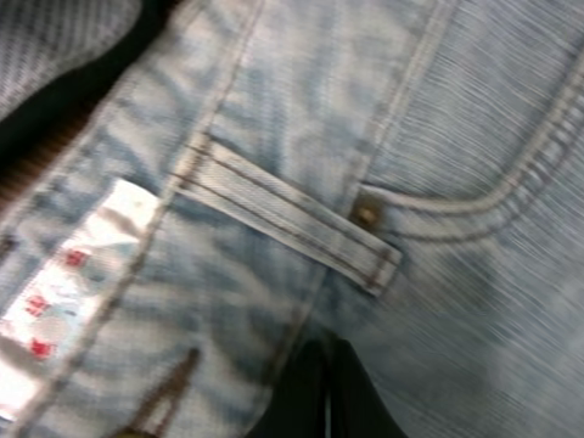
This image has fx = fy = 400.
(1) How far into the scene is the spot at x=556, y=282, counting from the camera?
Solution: 11.4 cm.
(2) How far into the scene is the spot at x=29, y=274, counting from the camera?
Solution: 9.4 cm.
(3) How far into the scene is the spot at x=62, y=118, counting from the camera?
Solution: 8.9 cm.
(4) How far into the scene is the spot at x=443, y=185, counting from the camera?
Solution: 10.9 cm.
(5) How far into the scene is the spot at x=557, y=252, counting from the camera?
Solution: 11.4 cm.
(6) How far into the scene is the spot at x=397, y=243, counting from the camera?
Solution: 10.6 cm.
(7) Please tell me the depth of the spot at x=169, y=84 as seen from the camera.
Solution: 9.5 cm.
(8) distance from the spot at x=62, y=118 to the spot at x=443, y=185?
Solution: 9.5 cm.
